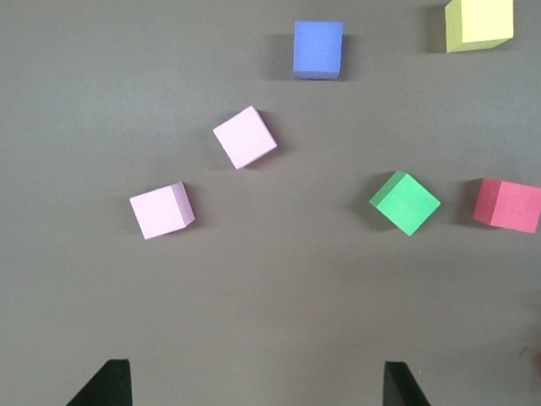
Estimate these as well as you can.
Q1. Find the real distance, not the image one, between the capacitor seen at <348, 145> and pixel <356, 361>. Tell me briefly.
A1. I don't see the capacitor anywhere in the frame.

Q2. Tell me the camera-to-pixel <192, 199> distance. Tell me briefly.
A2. The range from the camera to pixel <192, 199> is 64.5 cm.

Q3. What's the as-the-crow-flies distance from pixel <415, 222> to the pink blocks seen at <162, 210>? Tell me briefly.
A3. The straight-line distance between pixel <415, 222> and the pink blocks seen at <162, 210> is 34.0 cm.

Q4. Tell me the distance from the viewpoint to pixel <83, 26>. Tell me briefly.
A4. Relative to the camera, pixel <83, 26> sits at a depth of 62.2 cm.

